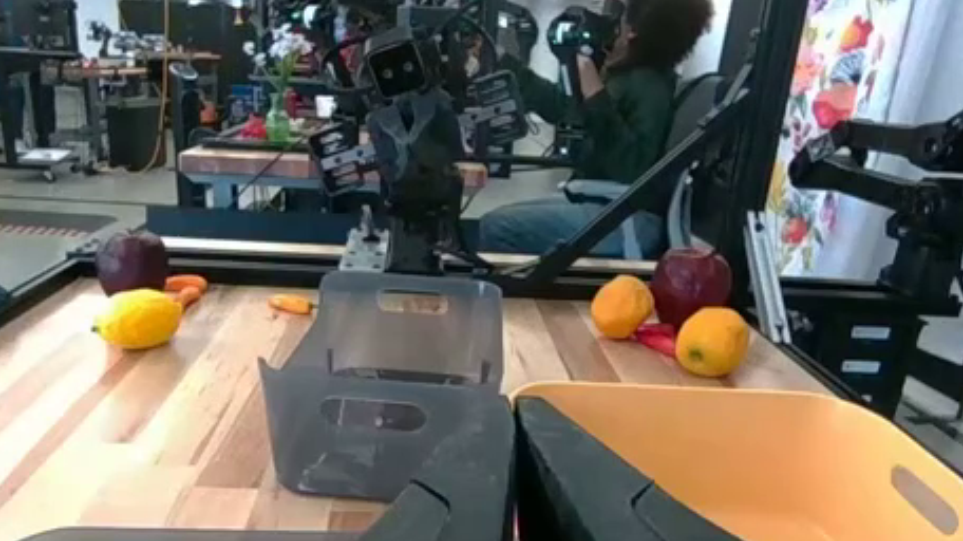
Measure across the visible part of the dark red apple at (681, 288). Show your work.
True span ≈ 7.4 cm
Edges: (651, 288), (729, 288)
Apparent span = 729 − 651 = 78 px
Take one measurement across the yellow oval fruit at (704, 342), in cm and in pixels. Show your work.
True span ≈ 6.1 cm
Edges: (676, 342), (748, 342)
Apparent span = 748 − 676 = 72 px
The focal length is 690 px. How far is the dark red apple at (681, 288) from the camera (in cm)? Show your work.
Distance from the camera = focal length × true span ÷ apparent span = 690 × 7.4 ÷ 78 = 65.5 cm
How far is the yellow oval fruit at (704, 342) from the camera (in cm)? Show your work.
Distance from the camera = focal length × true span ÷ apparent span = 690 × 6.1 ÷ 72 = 58.5 cm
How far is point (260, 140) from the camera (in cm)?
194.4
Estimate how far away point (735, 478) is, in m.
0.38
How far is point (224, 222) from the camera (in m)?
1.72
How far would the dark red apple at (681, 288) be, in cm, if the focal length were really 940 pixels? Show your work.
Distance from the camera = focal length × true span ÷ apparent span = 940 × 7.4 ÷ 78 = 89.2 cm
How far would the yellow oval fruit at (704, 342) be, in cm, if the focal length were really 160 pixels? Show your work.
Distance from the camera = focal length × true span ÷ apparent span = 160 × 6.1 ÷ 72 = 13.6 cm
